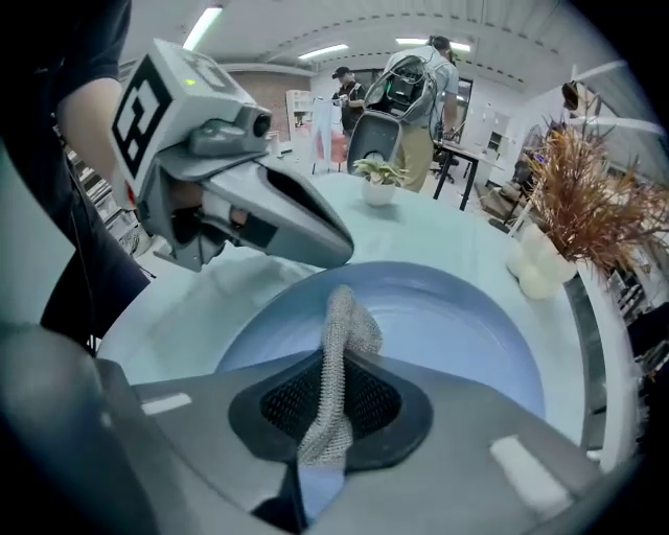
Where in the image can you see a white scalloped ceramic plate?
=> not in view
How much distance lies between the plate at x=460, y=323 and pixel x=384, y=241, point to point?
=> around 0.132 meters
